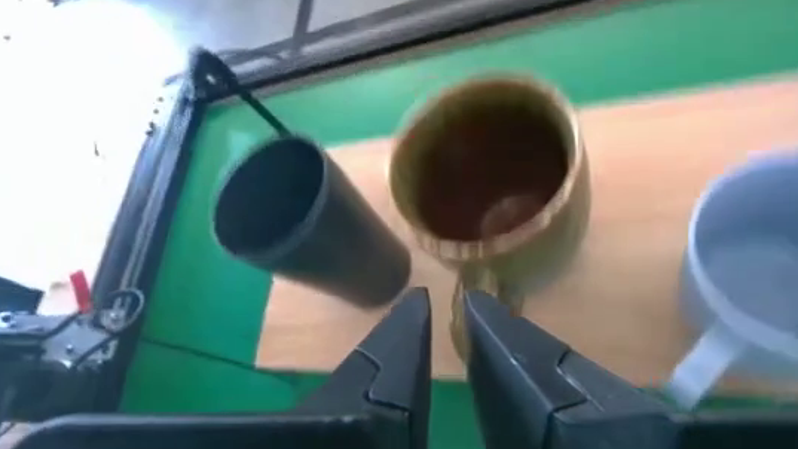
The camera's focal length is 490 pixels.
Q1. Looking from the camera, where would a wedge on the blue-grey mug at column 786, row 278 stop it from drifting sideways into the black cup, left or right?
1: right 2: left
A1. 2: left

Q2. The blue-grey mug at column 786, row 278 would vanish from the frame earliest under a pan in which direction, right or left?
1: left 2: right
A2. 1: left

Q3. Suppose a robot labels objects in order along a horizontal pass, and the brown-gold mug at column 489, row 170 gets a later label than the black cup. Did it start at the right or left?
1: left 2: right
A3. 1: left

